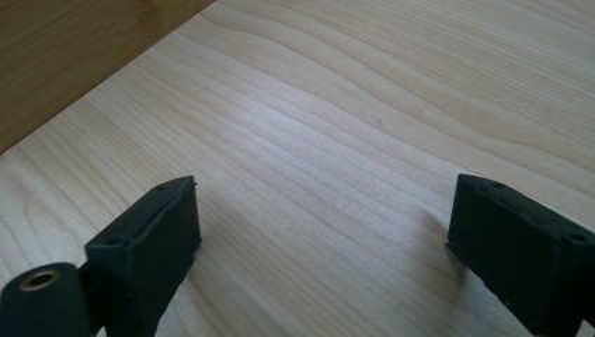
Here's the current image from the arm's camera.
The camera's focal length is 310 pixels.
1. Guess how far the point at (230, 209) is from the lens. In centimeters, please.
10.4
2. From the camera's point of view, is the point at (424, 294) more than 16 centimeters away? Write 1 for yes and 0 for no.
0
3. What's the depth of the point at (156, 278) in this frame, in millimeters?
64
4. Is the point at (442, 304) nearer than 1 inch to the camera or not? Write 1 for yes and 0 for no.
0
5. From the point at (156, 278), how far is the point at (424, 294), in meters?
0.074
